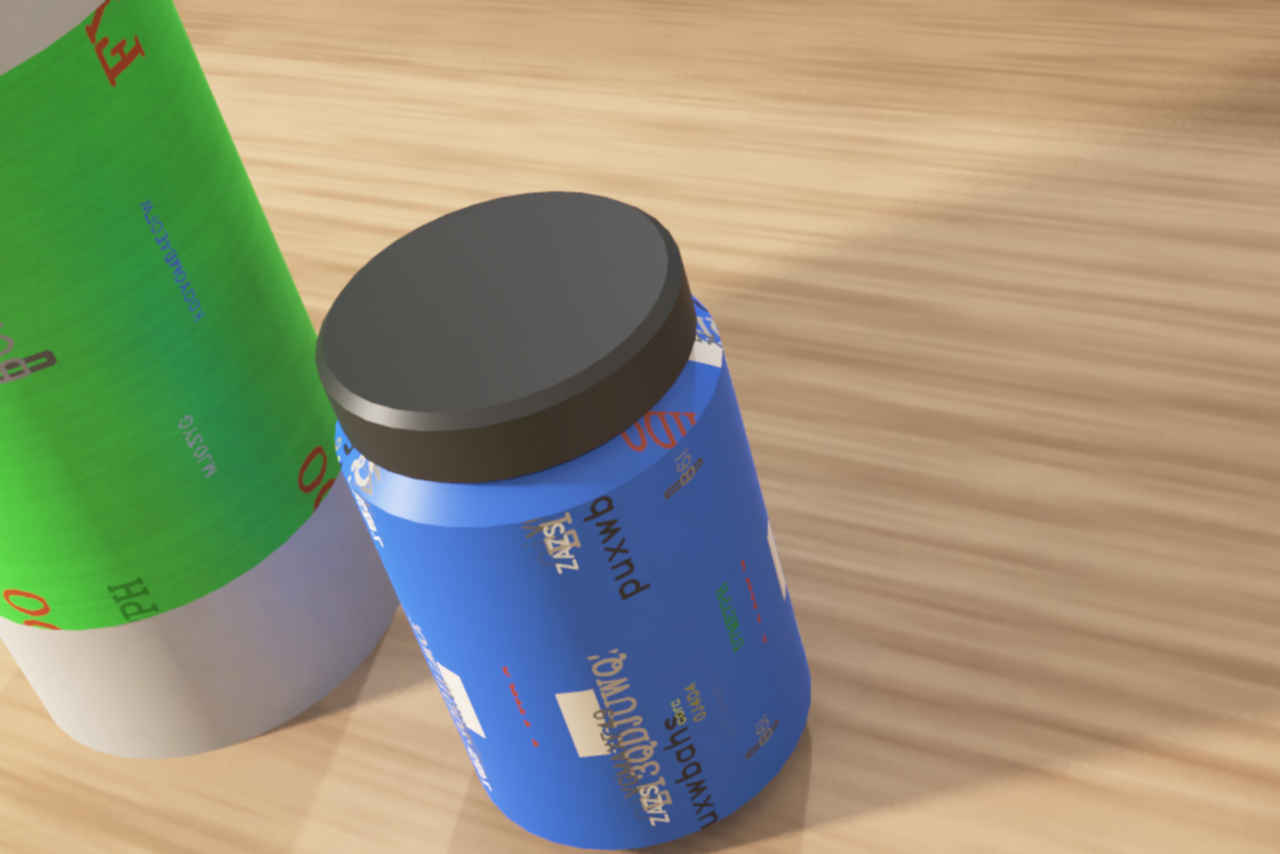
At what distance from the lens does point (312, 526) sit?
40.4cm

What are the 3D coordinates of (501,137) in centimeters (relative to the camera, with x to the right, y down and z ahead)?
(-4.1, -8.5, 58.2)

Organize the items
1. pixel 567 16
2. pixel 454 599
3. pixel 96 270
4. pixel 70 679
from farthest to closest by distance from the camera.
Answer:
pixel 567 16 > pixel 70 679 > pixel 96 270 > pixel 454 599

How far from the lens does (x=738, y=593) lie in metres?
0.34

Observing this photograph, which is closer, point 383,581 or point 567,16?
point 383,581

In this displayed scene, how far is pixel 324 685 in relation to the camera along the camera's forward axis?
41.9cm

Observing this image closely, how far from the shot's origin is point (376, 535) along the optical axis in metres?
0.33

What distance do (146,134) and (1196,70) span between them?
295mm

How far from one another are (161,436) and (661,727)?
0.359ft

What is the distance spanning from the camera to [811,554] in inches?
16.46

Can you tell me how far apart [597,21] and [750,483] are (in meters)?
0.32

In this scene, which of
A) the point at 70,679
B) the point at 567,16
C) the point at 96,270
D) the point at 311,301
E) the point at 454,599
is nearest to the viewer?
the point at 454,599

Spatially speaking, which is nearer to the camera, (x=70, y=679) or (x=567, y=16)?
(x=70, y=679)

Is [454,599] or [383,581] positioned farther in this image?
[383,581]

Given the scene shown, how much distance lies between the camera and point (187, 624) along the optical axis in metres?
0.39

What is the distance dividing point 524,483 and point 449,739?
10.9 centimetres

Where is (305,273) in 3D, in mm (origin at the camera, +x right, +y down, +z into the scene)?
(-93, -43, 551)

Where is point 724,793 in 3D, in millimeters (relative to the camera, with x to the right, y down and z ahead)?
(15, 67, 359)

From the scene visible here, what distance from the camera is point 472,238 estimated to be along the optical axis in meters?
0.34

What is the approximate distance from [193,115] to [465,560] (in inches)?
4.14

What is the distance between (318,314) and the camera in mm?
534

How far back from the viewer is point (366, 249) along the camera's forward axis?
55.3 cm

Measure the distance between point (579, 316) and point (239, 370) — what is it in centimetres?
9.3
